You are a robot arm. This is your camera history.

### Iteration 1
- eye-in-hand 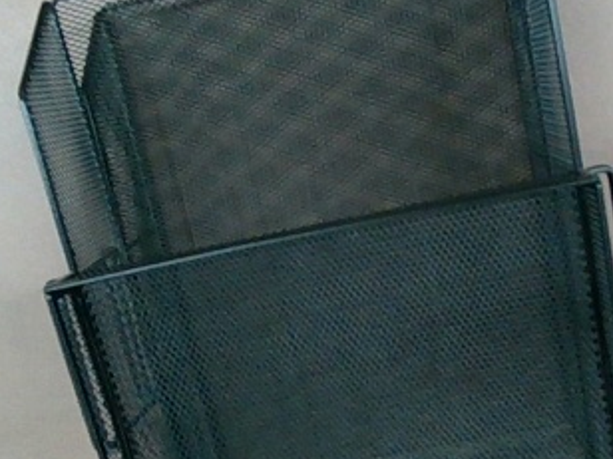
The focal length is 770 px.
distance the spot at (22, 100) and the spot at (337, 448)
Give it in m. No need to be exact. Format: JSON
{"estimate_m": 0.29}
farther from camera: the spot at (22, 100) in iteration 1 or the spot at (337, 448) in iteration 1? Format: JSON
{"estimate": "spot at (337, 448) in iteration 1"}
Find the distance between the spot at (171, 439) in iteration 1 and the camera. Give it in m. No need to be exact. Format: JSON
{"estimate_m": 0.44}

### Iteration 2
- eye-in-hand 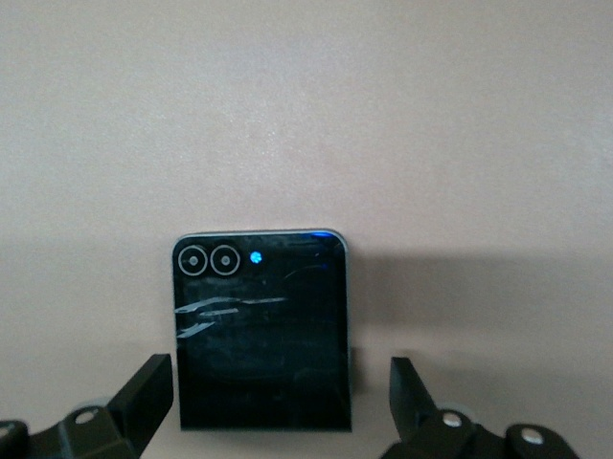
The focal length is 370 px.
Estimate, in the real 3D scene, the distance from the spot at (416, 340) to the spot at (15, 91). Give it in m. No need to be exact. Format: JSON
{"estimate_m": 0.21}

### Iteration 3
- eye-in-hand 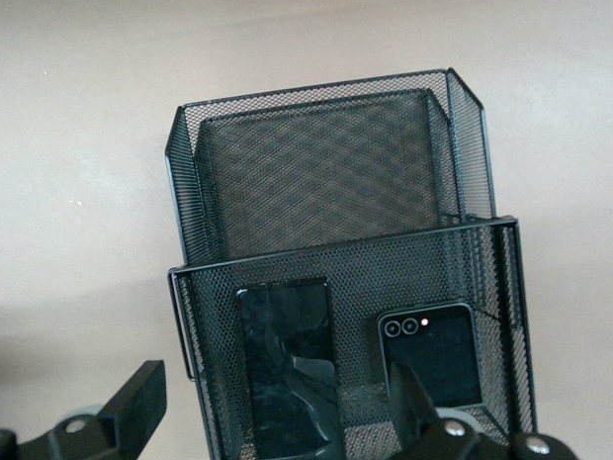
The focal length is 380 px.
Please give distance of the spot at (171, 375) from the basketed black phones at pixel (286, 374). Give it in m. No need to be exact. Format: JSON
{"estimate_m": 0.20}

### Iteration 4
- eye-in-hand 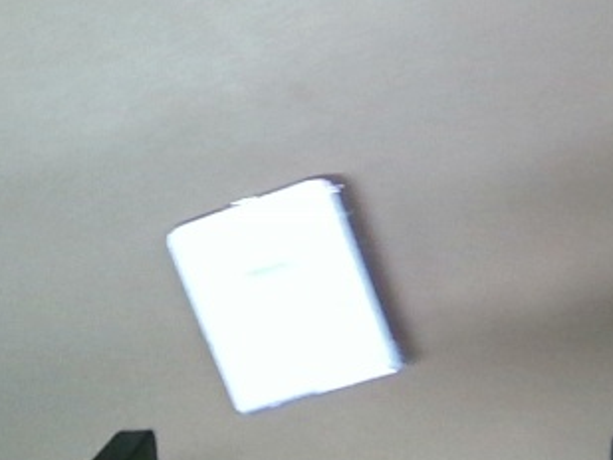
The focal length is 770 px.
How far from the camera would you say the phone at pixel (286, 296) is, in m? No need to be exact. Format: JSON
{"estimate_m": 0.34}
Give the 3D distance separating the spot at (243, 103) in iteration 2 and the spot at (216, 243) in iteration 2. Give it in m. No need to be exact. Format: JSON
{"estimate_m": 0.06}

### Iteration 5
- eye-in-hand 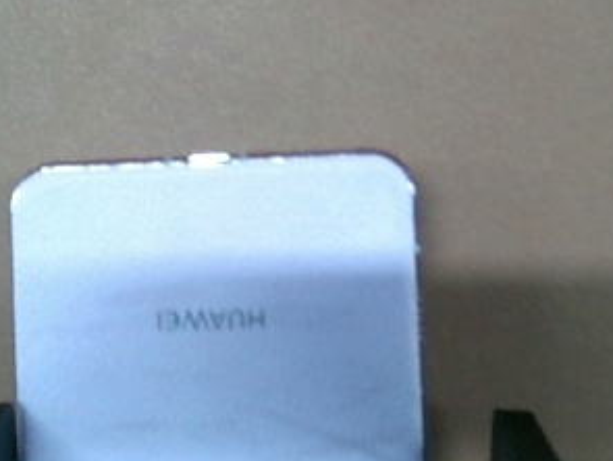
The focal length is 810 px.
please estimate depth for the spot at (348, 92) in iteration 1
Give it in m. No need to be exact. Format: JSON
{"estimate_m": 0.47}
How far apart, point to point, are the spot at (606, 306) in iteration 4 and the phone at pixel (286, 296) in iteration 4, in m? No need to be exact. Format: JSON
{"estimate_m": 0.13}
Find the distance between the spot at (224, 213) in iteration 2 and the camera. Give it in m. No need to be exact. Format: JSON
{"estimate_m": 0.16}
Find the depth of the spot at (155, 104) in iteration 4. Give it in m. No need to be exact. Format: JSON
{"estimate_m": 0.34}
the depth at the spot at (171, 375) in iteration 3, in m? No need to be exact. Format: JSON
{"estimate_m": 0.43}
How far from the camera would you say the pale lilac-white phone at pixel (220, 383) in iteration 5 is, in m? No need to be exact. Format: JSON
{"estimate_m": 0.15}
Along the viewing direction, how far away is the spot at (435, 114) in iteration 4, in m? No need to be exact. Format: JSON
{"estimate_m": 0.30}
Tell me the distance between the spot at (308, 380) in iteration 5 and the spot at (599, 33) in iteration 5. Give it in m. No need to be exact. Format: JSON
{"estimate_m": 0.09}
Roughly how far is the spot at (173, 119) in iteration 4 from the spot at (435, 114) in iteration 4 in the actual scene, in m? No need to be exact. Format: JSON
{"estimate_m": 0.11}
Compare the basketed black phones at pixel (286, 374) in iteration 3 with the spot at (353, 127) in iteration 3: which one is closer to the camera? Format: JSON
{"estimate": "basketed black phones at pixel (286, 374) in iteration 3"}
